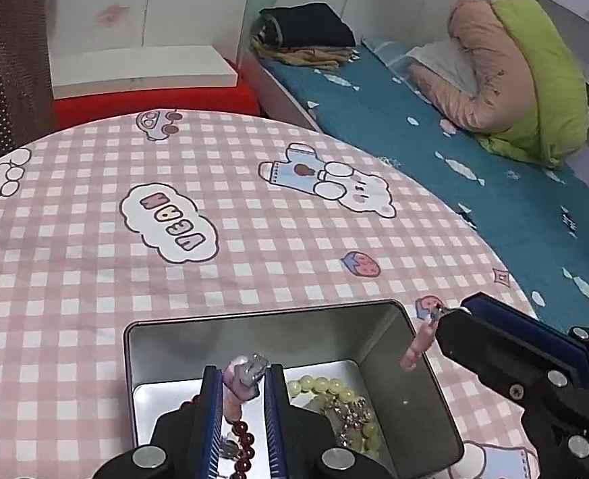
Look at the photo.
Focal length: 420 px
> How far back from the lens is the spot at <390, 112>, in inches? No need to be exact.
Its depth is about 52 in.
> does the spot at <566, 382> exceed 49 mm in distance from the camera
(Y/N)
Y
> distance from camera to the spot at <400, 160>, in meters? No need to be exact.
1.09 m, roughly.
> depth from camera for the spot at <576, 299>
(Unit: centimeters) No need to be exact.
Maybe 89 cm.
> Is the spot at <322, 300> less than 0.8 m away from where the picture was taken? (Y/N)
Y
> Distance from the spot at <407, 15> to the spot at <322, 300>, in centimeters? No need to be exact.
I'd say 186 cm.
